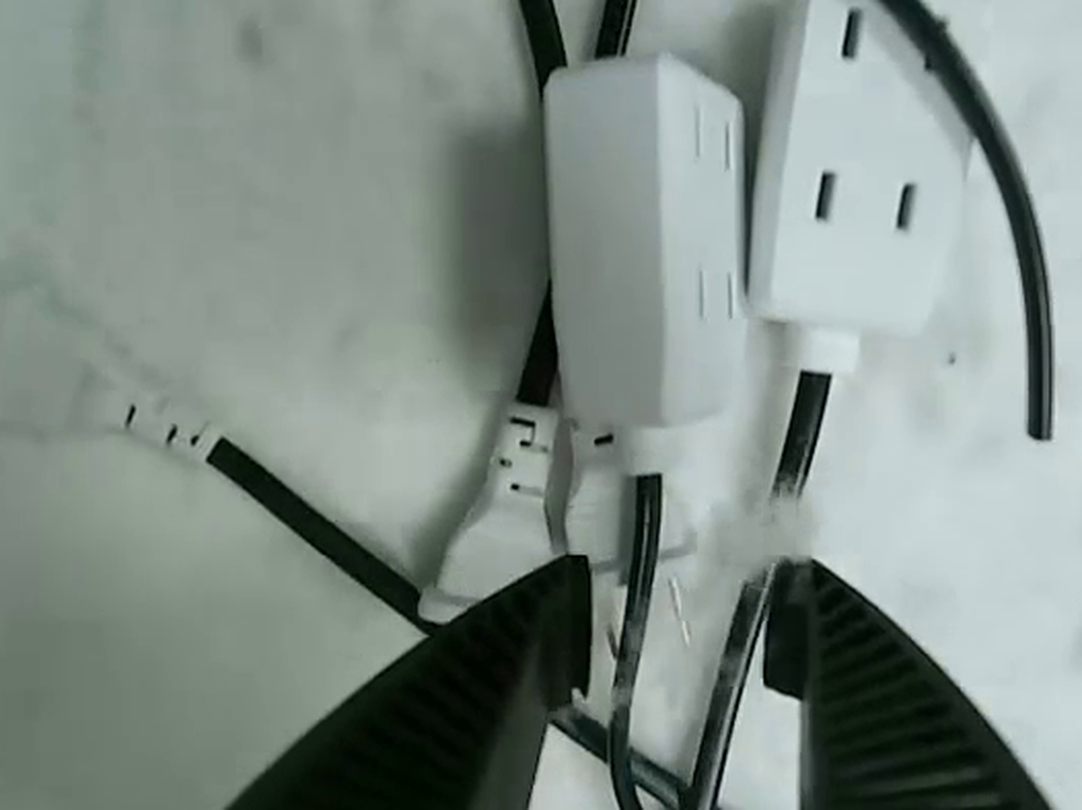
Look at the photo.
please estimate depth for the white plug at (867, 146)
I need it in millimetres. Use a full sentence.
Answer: The estimated depth of the white plug at (867, 146) from the camera is 135 millimetres.
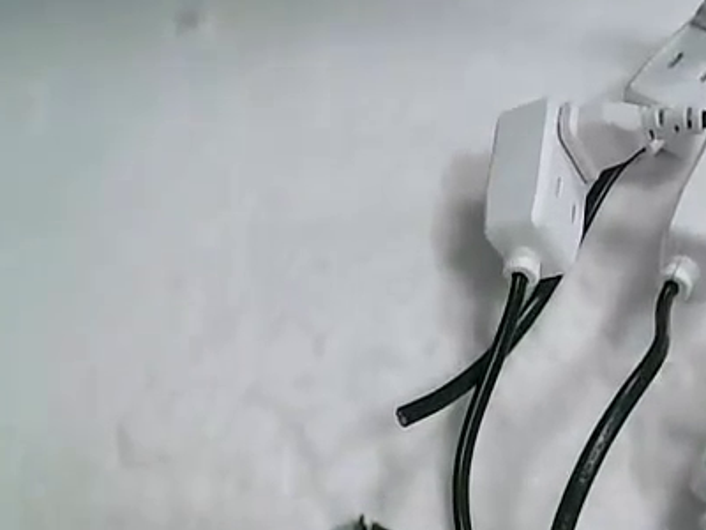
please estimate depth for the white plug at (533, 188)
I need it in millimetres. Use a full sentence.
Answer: The estimated depth of the white plug at (533, 188) from the camera is 208 millimetres.
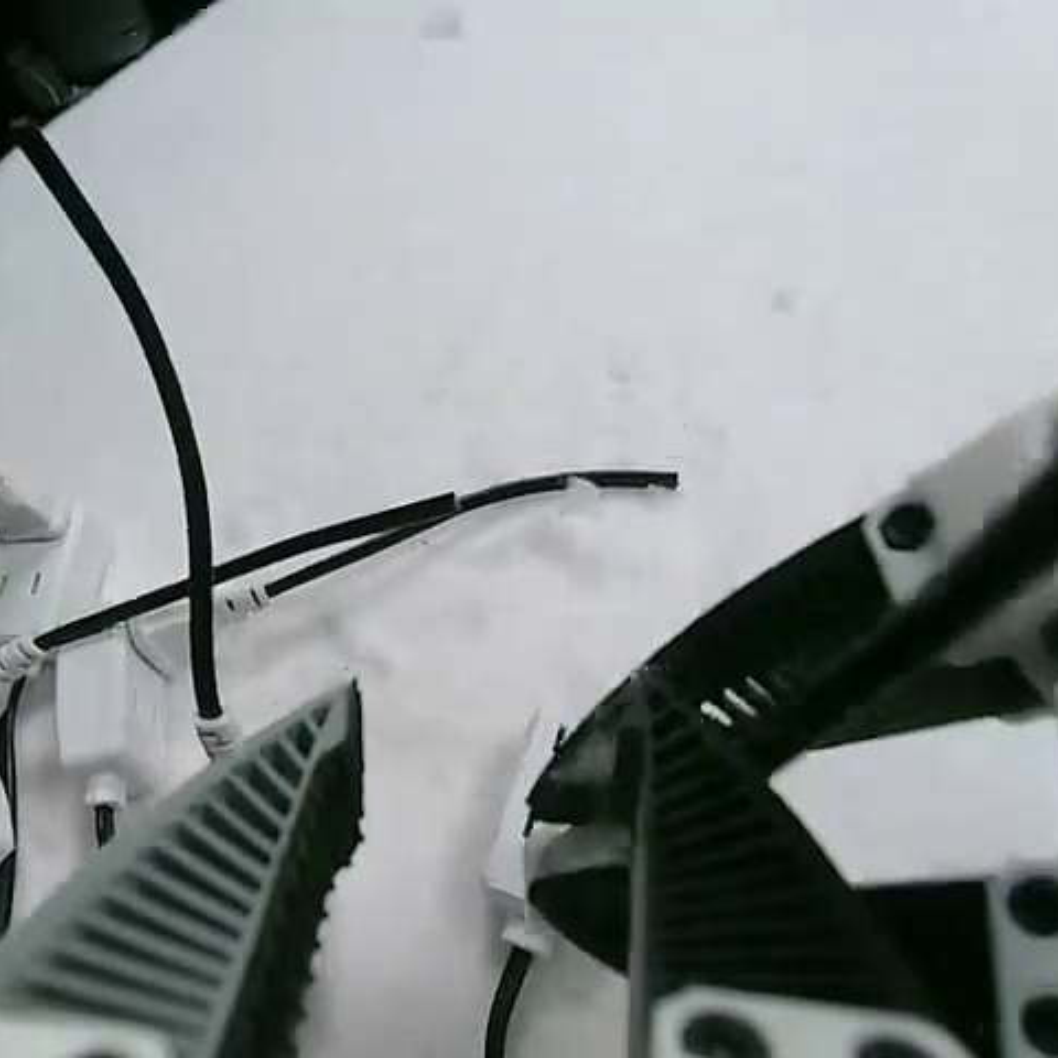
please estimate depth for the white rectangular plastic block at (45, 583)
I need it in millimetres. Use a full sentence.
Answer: The estimated depth of the white rectangular plastic block at (45, 583) from the camera is 286 millimetres.
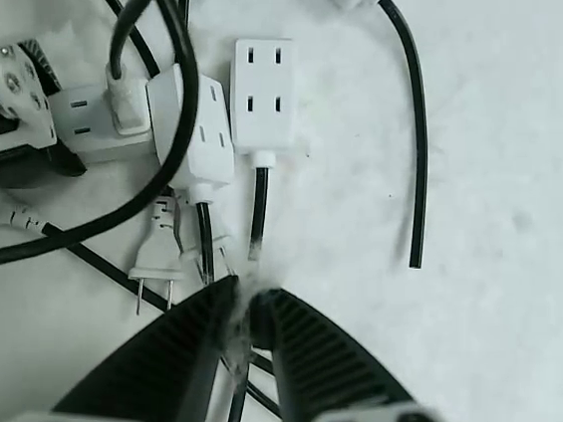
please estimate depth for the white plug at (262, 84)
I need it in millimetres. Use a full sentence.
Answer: The estimated depth of the white plug at (262, 84) from the camera is 194 millimetres.
